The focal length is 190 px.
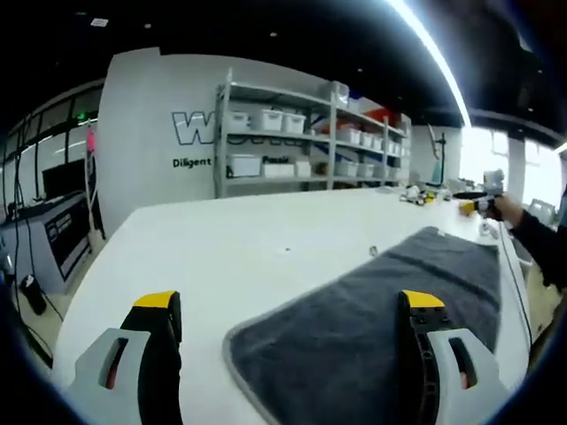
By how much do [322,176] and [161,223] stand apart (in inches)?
96.38

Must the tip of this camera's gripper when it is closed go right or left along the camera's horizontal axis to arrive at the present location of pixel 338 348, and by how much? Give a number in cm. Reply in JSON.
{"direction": "right", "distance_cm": 6.1}

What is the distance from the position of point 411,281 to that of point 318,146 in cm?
311.8

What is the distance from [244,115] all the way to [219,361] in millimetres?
2256

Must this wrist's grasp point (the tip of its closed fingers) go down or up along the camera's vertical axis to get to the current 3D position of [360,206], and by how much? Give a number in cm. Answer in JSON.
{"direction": "up", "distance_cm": 7.5}

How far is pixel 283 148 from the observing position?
111.21 inches

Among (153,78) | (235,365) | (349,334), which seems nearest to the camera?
(235,365)

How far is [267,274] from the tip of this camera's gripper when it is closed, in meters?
0.209

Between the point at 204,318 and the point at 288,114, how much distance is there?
2256 millimetres

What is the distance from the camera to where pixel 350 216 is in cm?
68.4

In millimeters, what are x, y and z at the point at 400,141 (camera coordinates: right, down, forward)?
(2986, -1853, 4026)

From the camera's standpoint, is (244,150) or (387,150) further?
(387,150)

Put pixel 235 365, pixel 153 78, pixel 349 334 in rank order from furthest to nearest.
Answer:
pixel 153 78 → pixel 349 334 → pixel 235 365

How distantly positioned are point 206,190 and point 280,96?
5.201 ft

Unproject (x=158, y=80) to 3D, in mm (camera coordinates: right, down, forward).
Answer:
(-1697, -1738, 1569)

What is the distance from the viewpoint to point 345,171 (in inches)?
120.02

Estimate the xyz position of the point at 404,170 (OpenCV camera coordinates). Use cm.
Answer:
(311.8, -110.1, 421.0)

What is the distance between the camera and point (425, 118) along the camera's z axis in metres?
3.912

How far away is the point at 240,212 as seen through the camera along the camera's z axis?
673 mm

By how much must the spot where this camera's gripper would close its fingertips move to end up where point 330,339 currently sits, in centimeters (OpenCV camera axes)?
(5.4, 9.9, 5.6)

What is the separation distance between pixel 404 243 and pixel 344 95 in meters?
2.869

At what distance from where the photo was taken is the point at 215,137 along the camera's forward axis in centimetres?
224.9

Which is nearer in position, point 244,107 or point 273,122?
point 273,122

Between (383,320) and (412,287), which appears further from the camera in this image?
(412,287)

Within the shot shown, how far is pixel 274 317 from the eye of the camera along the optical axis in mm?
216

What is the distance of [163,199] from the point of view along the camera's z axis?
207.6cm

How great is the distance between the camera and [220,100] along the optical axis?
2125 millimetres
